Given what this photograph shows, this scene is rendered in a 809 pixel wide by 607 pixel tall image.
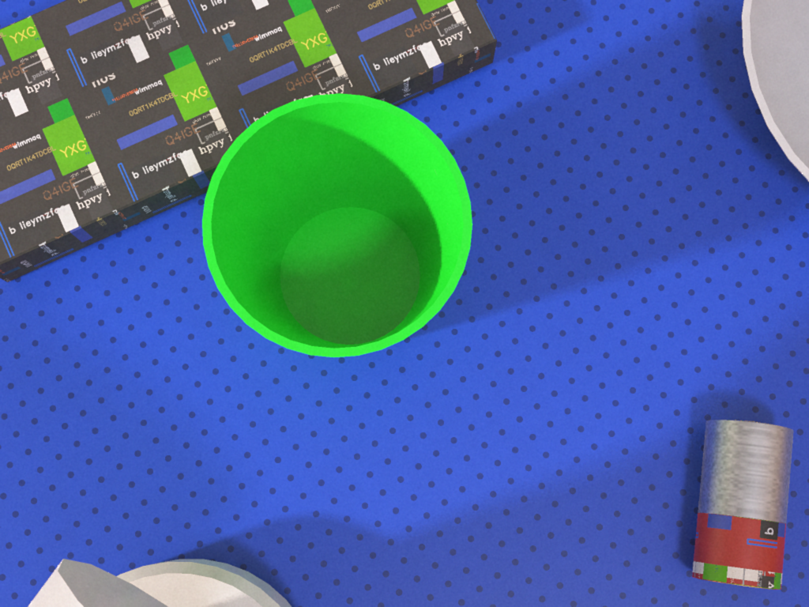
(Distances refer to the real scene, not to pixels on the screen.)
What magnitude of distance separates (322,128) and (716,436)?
0.19 meters

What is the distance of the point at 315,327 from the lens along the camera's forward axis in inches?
19.75

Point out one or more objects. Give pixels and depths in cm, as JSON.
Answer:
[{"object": "cup", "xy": [336, 225], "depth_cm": 50.9}]

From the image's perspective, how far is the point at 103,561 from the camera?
49.1 cm

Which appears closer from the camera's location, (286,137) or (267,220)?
(286,137)

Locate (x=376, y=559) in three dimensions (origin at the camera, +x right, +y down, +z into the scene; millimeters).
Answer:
(-11, 101, 490)

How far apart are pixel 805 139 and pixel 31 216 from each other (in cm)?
31.1

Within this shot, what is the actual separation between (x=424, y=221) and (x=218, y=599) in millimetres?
161

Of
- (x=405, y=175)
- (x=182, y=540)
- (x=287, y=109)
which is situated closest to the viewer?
(x=287, y=109)

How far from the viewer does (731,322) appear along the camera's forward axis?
19.90 inches

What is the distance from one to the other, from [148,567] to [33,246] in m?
0.13

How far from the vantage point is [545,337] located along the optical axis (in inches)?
19.87

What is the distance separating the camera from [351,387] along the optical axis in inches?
19.75

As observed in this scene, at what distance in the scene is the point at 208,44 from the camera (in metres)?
0.50

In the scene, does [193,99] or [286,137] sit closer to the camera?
[286,137]

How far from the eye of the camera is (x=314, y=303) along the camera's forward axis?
503 mm

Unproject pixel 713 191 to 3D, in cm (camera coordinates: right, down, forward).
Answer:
(12.9, -4.7, 51.5)

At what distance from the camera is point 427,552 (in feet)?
1.61
